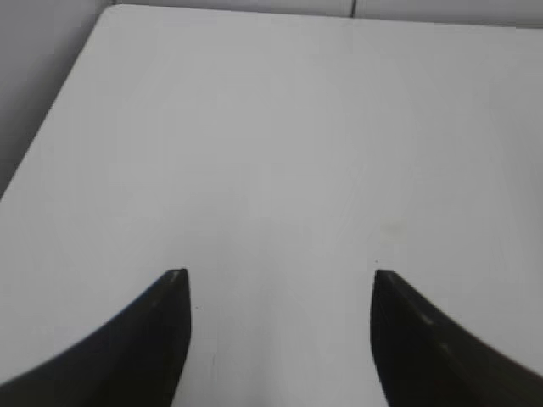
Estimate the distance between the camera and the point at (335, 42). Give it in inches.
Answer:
about 24.2 inches
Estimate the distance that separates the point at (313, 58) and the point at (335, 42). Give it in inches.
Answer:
about 2.2 inches
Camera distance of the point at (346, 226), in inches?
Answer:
about 16.0 inches
